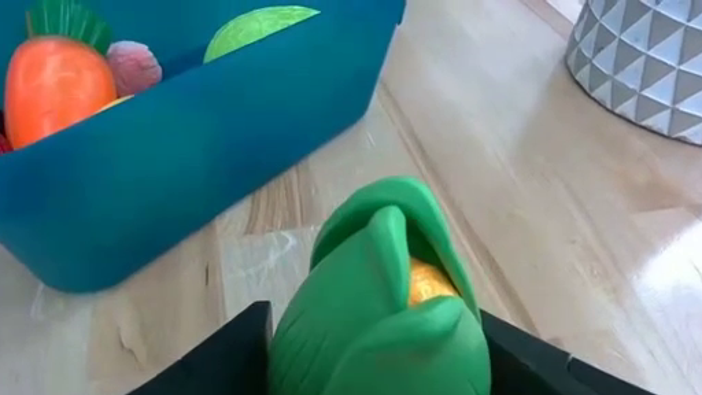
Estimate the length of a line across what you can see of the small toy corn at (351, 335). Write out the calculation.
Real size ≈ 3.9 cm
Opposite edges: (273, 335), (484, 335)
Apparent size = 484 - 273 = 211 px
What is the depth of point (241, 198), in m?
0.18
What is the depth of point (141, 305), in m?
0.15
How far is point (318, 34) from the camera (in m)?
0.15
